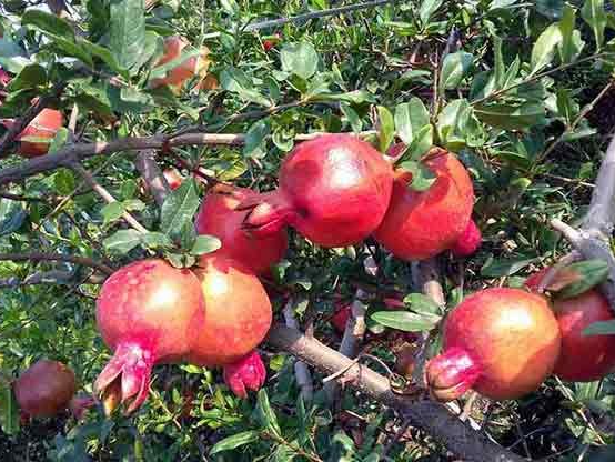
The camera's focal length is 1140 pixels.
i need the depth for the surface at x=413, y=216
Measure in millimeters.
773
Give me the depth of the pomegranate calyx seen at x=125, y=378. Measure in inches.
27.6
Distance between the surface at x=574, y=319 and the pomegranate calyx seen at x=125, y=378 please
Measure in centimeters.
28.8
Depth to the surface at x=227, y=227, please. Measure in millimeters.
794
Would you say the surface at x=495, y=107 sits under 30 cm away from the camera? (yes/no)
no
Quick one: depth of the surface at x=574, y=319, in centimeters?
73.2
